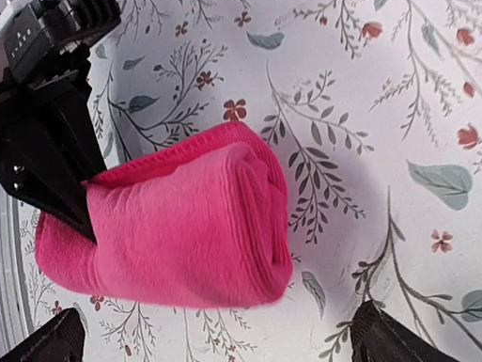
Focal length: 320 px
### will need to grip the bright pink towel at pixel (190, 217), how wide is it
That'd be about 7.2cm.

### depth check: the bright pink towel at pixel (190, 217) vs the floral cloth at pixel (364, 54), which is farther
I'd go with the floral cloth.

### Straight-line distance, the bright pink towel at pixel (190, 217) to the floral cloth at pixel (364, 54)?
Roughly 12.4cm.

